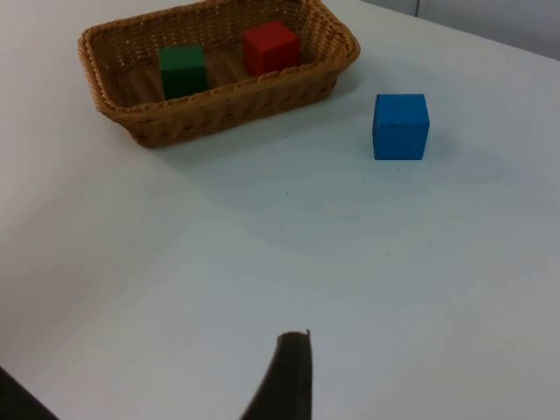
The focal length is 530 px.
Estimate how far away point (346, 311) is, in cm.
44.5
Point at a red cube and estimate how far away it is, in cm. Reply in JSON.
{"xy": [271, 45], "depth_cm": 60.3}
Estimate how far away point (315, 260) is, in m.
0.48
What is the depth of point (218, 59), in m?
0.68
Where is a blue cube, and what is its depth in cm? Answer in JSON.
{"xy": [401, 120], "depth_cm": 52.8}
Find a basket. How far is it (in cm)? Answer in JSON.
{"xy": [117, 52], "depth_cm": 65.1}
